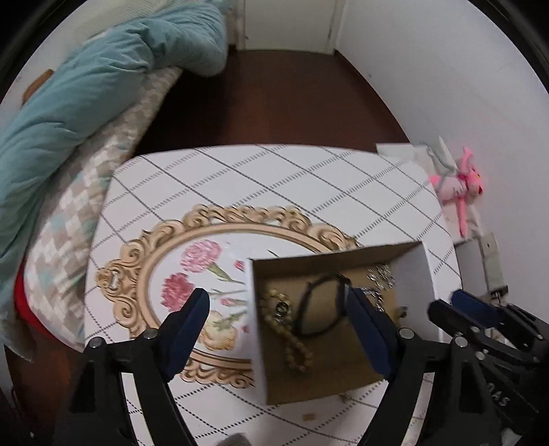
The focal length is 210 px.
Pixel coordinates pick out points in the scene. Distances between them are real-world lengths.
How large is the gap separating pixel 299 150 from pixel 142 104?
41.2cm

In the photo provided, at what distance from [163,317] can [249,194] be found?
186mm

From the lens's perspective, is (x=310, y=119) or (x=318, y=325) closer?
(x=318, y=325)

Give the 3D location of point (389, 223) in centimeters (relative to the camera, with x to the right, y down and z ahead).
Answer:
(15.8, -1.3, 26.5)

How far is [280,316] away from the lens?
8.03 inches

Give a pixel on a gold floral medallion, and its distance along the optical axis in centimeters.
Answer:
(164, 260), 22.6 centimeters

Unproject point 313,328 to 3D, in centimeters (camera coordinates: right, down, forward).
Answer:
(3.9, 10.2, 20.7)

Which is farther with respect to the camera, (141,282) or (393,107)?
(393,107)

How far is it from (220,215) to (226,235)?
0.092 ft

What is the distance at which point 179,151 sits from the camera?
0.290 m

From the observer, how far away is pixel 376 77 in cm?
100.6

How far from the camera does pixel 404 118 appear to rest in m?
0.874

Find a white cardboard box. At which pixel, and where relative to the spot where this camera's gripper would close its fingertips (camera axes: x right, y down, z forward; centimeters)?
[255,329], offset (-1.5, 3.5, 1.1)

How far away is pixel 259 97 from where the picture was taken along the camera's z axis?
1.043m

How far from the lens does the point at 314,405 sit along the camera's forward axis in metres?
0.174

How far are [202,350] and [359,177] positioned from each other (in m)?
0.308

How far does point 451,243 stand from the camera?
0.856 feet

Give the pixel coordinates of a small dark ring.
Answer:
(282,307)

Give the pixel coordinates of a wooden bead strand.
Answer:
[291,339]

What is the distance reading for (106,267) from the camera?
21.3 centimetres

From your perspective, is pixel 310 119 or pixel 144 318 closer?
pixel 144 318

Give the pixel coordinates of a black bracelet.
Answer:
(319, 305)
